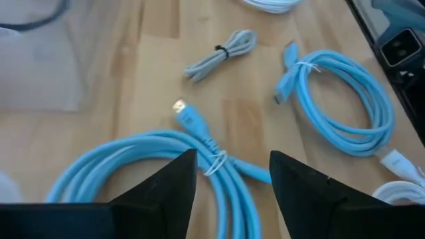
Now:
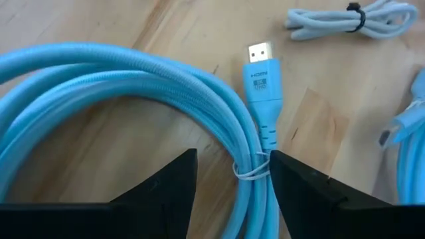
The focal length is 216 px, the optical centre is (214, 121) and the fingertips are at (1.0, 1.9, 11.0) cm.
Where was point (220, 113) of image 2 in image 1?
[179, 147]
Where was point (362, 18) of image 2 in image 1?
[226, 50]
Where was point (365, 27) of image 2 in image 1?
[231, 52]
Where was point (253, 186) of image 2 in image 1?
[218, 175]
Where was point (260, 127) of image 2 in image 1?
[203, 141]
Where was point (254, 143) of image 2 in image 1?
[206, 152]
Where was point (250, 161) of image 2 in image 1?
[208, 162]
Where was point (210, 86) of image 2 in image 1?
[166, 136]
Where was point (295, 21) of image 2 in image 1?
[190, 72]
